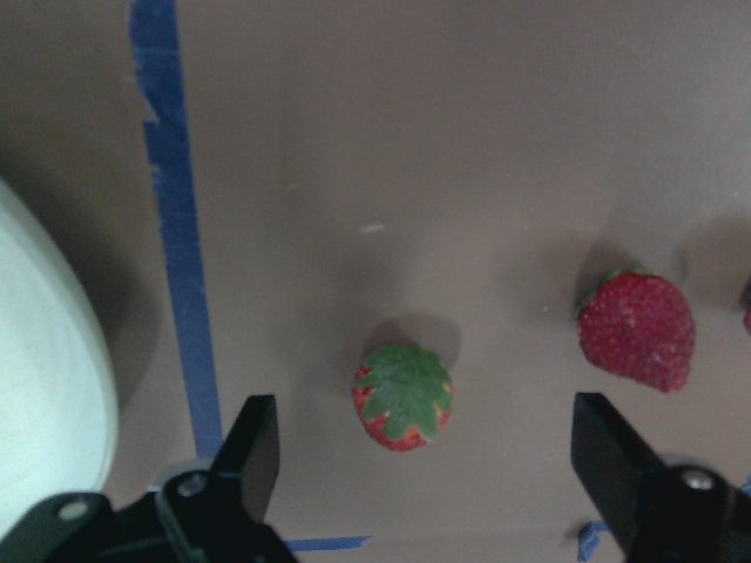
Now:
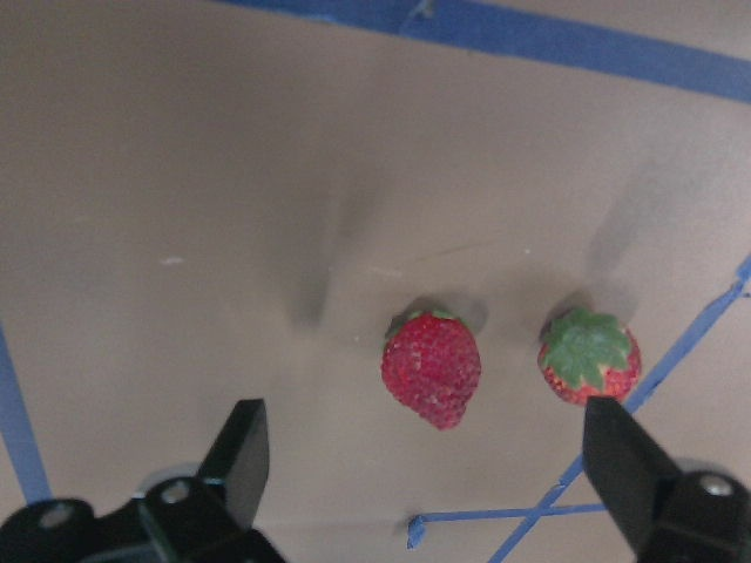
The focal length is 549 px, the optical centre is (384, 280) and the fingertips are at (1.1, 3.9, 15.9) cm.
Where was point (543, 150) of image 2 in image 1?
out of view
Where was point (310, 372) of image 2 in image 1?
[495, 350]
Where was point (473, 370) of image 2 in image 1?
[690, 326]
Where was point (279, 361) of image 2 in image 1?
[465, 339]
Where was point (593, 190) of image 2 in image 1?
out of view
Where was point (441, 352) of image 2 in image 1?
[656, 307]
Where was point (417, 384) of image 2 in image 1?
[633, 344]
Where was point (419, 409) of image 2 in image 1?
[636, 372]
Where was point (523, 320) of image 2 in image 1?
[722, 278]
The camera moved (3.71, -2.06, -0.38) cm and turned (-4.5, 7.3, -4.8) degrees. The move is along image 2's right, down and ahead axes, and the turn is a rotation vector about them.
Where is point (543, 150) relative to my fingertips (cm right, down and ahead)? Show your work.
Same point in image 1: out of view, so can't triangulate
Estimated depth ≈ 14.3 cm
Right of the camera = (x - centre x) · depth / focal length = (543 - 384) · 14.3 / 549 = 4.1 cm
Down from the camera = (y - centre y) · depth / focal length = (150 - 280) · 14.3 / 549 = -3.4 cm
From the fingertips = (right, down, depth) - fingertips = (4.1, -3.4, 14.3) - (1.1, 3.9, 15.9) = (3.0, -7.3, -1.6) cm
Between the fingers? no
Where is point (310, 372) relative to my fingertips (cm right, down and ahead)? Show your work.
Same point in image 1: (495, 350)
Lens distortion: small
With the camera's turn undone = (495, 350) rotated by (4.5, -7.3, 4.8) degrees = (419, 312)
Disparity in x = 419 - 310 = 109 px
Pixels from centre = 419 - 384 = 35 px
Depth = (focal length · move right - pixels from centre · move ahead) / disparity = (549 · 3.71 - 35 · (-0.38)) / 109 = (2036.79 - (-13.3)) / 109 = 2050.09 / 109 = 18.8 cm
Right of the camera = (x - centre x) · depth / focal length = (310 - 384) · 18.8 / 549 = -2.5 cm
Down from the camera = (y - centre y) · depth / focal length = (372 - 280) · 18.8 / 549 = 3.2 cm
From the fingertips = (right, down, depth) - fingertips = (-2.5, 3.2, 18.8) - (1.1, 3.9, 15.9) = (-3.6, -0.7, 2.9) cm
Between the fingers? no
